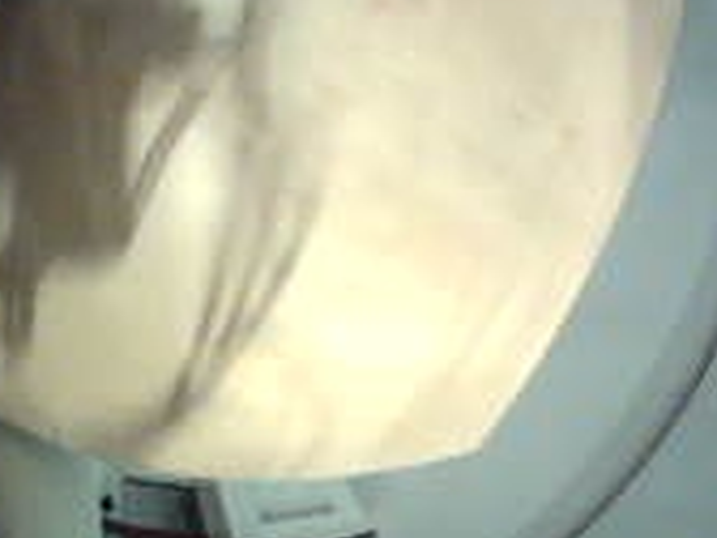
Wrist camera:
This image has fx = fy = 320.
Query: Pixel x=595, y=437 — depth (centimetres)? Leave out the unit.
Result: 51.9
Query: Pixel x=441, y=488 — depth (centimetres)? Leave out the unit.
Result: 77.0
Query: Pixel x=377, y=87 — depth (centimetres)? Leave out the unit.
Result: 9.8
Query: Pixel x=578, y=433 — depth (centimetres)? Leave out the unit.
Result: 55.0
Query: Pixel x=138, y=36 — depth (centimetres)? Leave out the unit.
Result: 6.4
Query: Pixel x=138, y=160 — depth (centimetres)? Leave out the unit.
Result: 8.2
